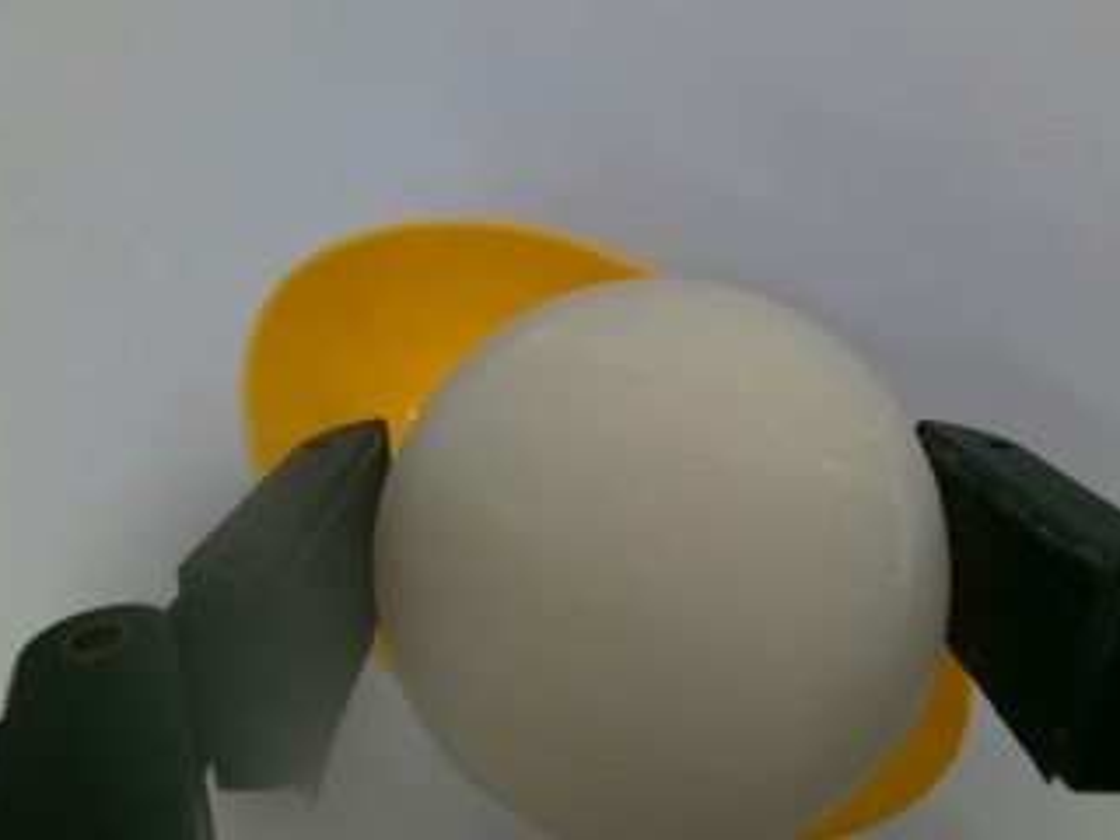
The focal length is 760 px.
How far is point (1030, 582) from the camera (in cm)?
7.4
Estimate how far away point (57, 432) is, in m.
0.20
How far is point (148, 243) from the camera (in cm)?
20.8
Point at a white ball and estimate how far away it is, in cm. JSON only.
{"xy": [663, 589], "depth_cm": 7.6}
